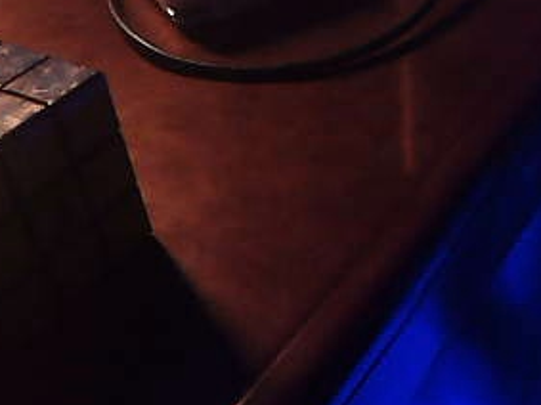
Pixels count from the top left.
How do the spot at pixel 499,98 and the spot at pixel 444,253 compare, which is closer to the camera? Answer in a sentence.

Comparing the spot at pixel 499,98 and the spot at pixel 444,253, the smaller distance from the camera belongs to the spot at pixel 444,253.

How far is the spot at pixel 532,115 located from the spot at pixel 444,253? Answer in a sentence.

The distance from the spot at pixel 532,115 to the spot at pixel 444,253 is 7.5 cm.

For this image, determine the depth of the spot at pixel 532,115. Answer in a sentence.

The estimated depth of the spot at pixel 532,115 from the camera is 30.8 cm.

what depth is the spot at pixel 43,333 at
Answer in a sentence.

The depth at the spot at pixel 43,333 is 25.1 cm.

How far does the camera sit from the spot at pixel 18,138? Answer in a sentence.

From the viewpoint of this photo, the spot at pixel 18,138 is 22.6 cm away.

